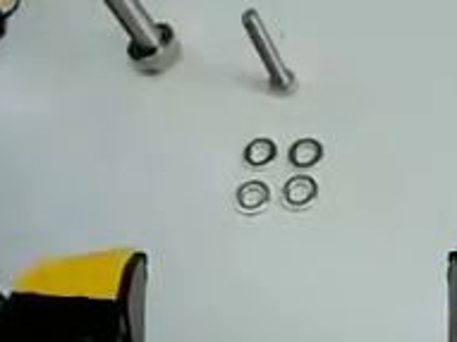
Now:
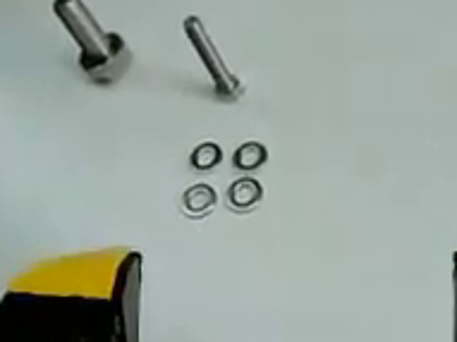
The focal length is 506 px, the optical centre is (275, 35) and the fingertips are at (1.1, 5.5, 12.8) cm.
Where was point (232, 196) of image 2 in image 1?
[287, 194]
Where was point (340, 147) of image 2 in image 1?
[397, 145]
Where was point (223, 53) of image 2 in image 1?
[280, 47]
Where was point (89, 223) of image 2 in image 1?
[132, 218]
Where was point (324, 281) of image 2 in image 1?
[376, 282]
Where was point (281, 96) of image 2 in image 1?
[337, 90]
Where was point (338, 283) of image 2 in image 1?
[390, 285]
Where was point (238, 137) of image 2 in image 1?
[293, 133]
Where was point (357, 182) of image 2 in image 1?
[413, 182]
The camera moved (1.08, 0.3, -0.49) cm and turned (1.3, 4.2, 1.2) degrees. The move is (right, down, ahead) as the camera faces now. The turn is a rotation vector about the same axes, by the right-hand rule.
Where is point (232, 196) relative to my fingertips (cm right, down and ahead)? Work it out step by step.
In image 1: (287, 194)
Lens distortion: too large to triangulate
Depth by eye ≈ 24.9 cm
Right of the camera ≈ -2.2 cm
Down from the camera ≈ 8.3 cm
From the fingertips = (right, down, depth) − fingertips = (-2.2, 8.3, 24.9) − (1.1, 5.5, 12.8) = (-3.3, 2.8, 12.1) cm
Between the fingers? no
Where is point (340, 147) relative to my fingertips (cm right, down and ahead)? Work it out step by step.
In image 1: (397, 145)
Lens distortion: too large to triangulate
Depth by eye ≈ 25.1 cm
Right of the camera ≈ 3.3 cm
Down from the camera ≈ 5.7 cm
From the fingertips = (right, down, depth) − fingertips = (3.3, 5.7, 25.1) − (1.1, 5.5, 12.8) = (2.2, 0.2, 12.3) cm
Between the fingers? no
